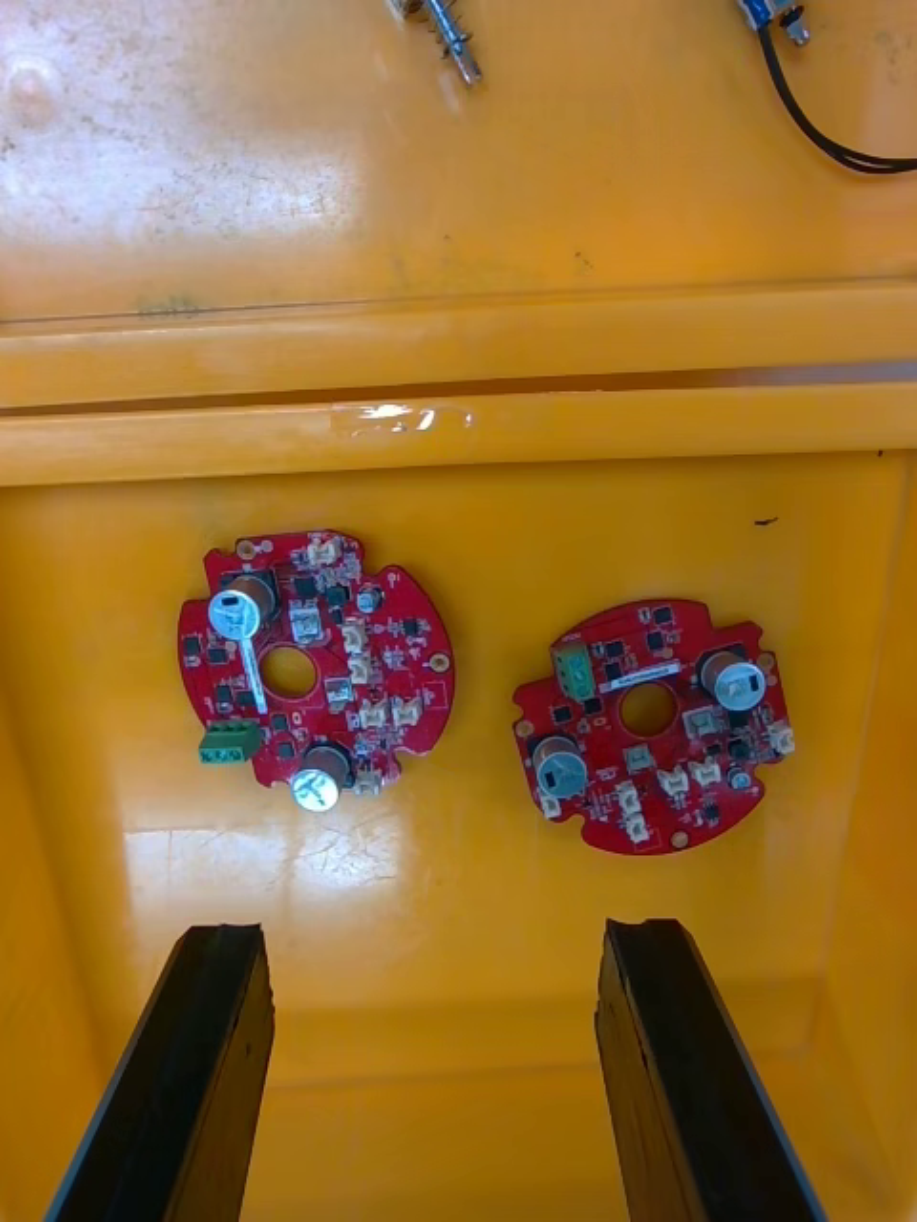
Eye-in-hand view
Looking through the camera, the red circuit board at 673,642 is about 9.9 inches away.
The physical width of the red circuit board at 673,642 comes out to 3.6 inches.
